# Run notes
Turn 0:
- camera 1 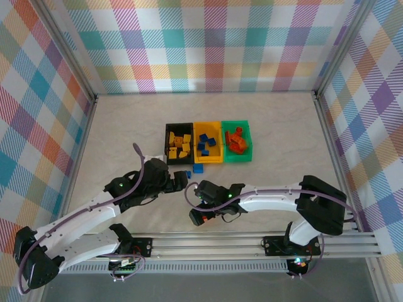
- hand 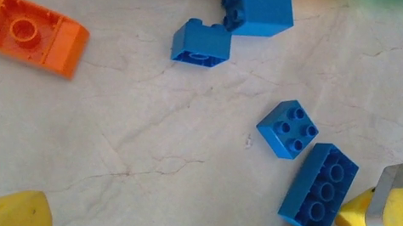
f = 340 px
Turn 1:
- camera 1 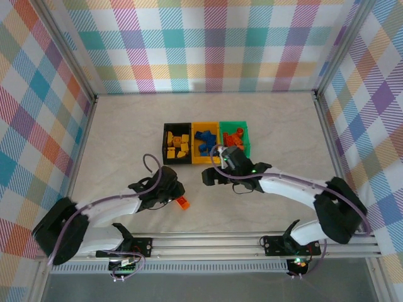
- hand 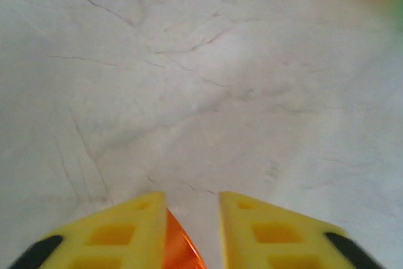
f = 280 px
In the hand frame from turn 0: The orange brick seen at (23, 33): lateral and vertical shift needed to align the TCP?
Along its own axes, the gripper should go toward the orange brick seen at (23, 33) by 10.6 centimetres to the left and 1.6 centimetres up.
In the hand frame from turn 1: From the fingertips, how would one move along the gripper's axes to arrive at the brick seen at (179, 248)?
Reaching the brick seen at (179, 248) means the fingers travel 0.4 centimetres to the left, 2.1 centimetres down and 0.1 centimetres back.
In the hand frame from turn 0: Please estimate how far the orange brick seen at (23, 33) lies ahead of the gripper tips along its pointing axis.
The axial distance from the jaws to the orange brick seen at (23, 33) is 11.0 centimetres.
